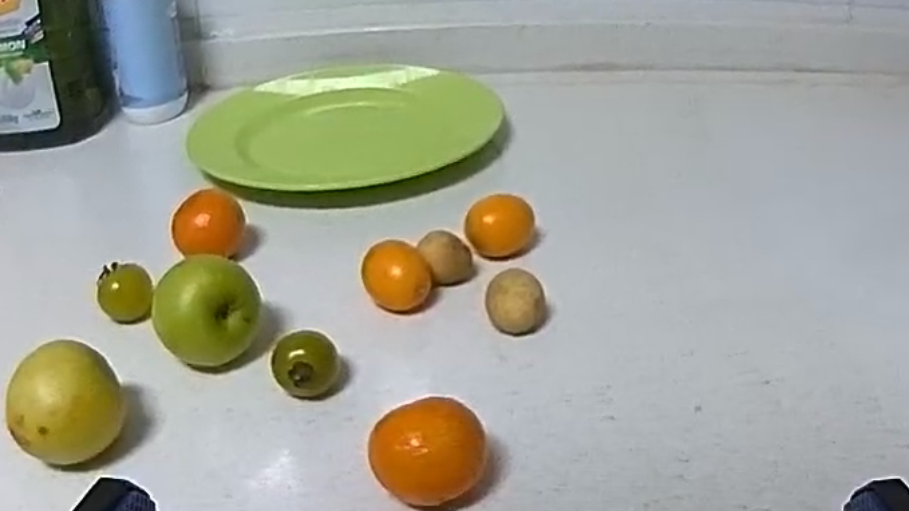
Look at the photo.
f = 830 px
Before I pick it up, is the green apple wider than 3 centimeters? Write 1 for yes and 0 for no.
1
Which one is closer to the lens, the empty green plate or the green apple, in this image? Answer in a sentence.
The green apple is closer.
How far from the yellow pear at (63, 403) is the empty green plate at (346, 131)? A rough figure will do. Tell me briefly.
approx 34 centimeters
